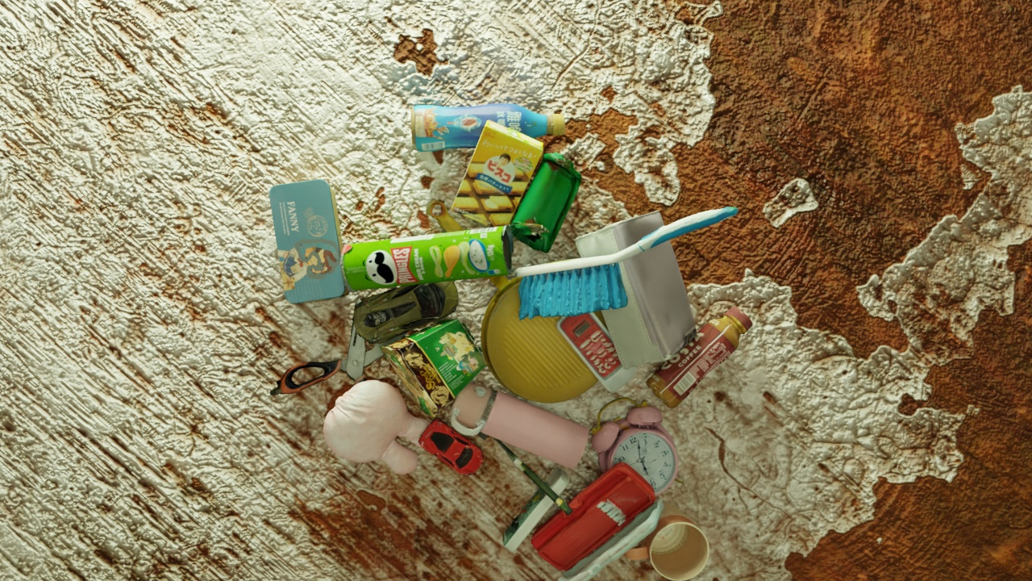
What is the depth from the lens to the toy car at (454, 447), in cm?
107.6
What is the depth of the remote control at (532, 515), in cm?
108.3
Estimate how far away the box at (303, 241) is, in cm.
105.1
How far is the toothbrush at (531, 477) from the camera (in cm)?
106.7
